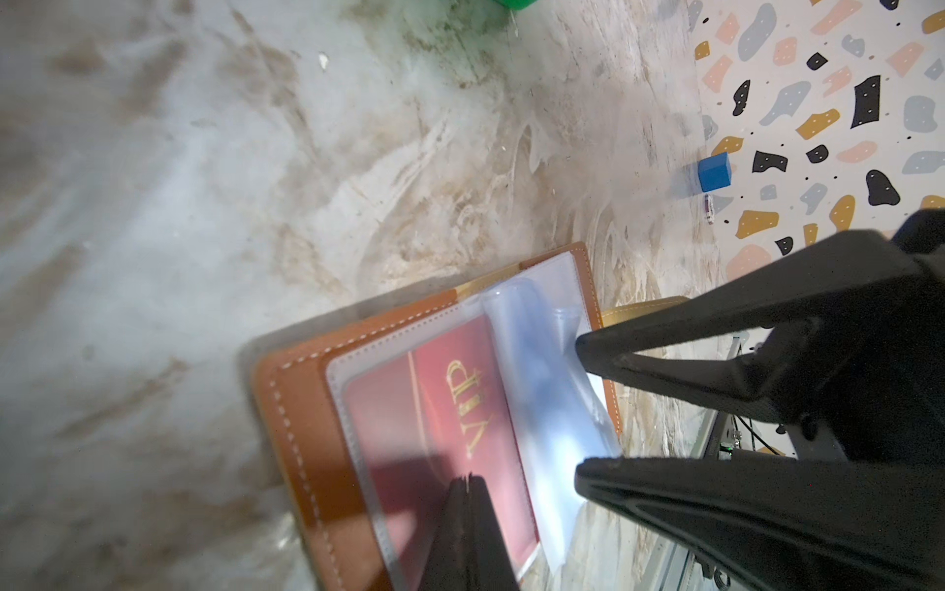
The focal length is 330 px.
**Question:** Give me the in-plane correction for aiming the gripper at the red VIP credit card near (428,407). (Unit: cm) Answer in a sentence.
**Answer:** Lining up the fingers on the red VIP credit card means moving them 1.1 cm left and 2.1 cm up.

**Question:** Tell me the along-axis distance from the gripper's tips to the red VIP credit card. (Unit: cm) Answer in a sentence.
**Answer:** Along the tool axis, the red VIP credit card sits beyond the tool tip by 1.1 cm.

